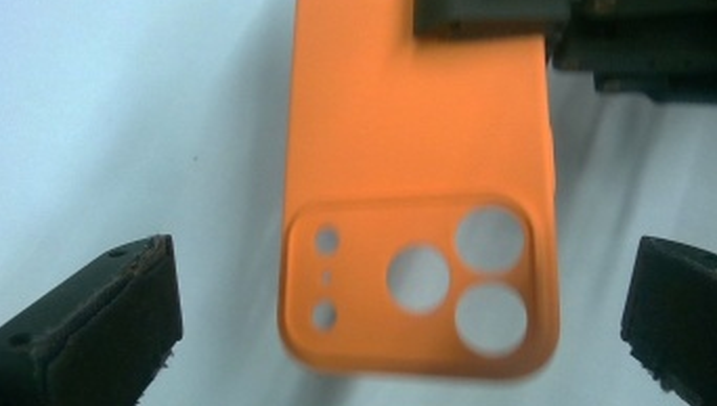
The camera sees the spot at (388, 195) at a depth of 12.0 centimetres.
Looking at the spot at (443, 206) and the spot at (137, 323), what sits nearer the lens is the spot at (137, 323).
By my estimate, the spot at (28, 193) is 18.6 centimetres from the camera.
The spot at (661, 47) sits 13.2 centimetres from the camera.
The direct distance between the spot at (160, 162) and the spot at (28, 193) works out to 5.3 centimetres.
The vector from the spot at (388, 195) to the spot at (443, 206) has a length of 1.4 centimetres.
Seen from the camera, the spot at (122, 306) lies at a depth of 6.9 centimetres.
